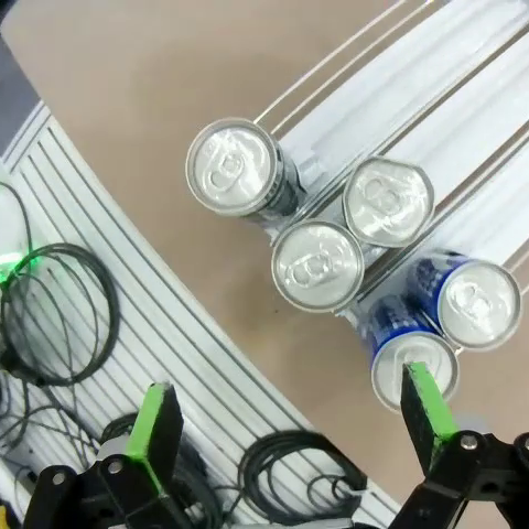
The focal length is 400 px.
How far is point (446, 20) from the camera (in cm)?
32.2
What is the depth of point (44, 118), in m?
0.520
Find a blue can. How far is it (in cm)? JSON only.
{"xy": [470, 297], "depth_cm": 21.3}
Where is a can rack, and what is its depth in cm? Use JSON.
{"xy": [487, 71], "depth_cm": 32.4}
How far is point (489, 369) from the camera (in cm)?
35.8
